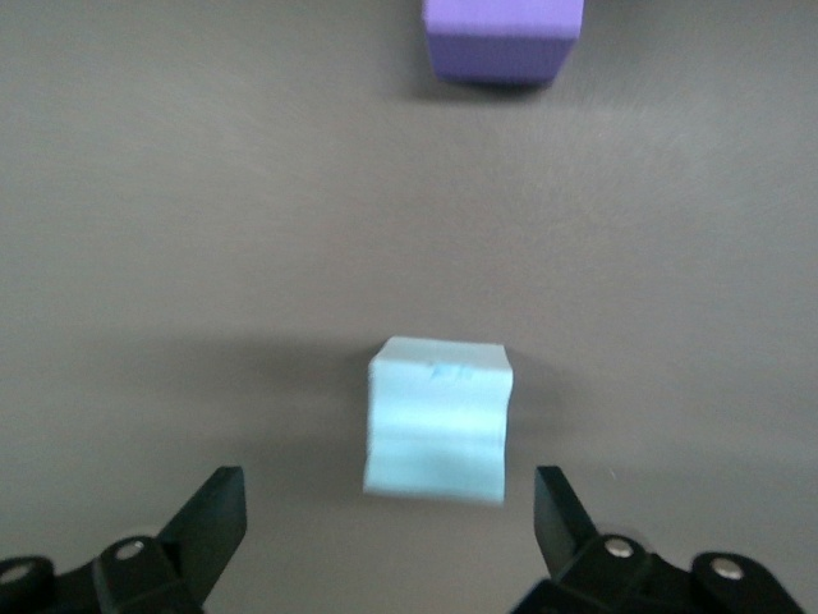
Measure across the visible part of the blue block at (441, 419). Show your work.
Real span ≈ 5.6 cm
Edge pixels: (367, 414), (506, 425)
Span in pixels = √((506 − 367)² + (425 − 414)²) = 139 px
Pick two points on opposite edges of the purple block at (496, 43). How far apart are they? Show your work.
Real span ≈ 6.2 cm
Edge pixels: (427, 43), (574, 43)
Span in pixels = 574 − 427 = 147 px
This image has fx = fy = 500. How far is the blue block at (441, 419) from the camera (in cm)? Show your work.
Depth = focal length × real span / span in pixels = 500 × 5.6 / 139 = 20.1 cm
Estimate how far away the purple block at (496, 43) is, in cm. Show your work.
Depth = focal length × real span / span in pixels = 500 × 6.2 / 147 = 21.1 cm
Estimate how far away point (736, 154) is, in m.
0.243
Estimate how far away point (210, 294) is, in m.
0.276
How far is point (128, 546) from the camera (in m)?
0.107
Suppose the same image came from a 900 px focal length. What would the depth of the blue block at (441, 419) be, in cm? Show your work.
Depth = focal length × real span / span in pixels = 900 × 5.6 / 139 = 36.3 cm
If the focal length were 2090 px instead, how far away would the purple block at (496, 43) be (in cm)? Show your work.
Depth = focal length × real span / span in pixels = 2090 × 6.2 / 147 = 88.1 cm
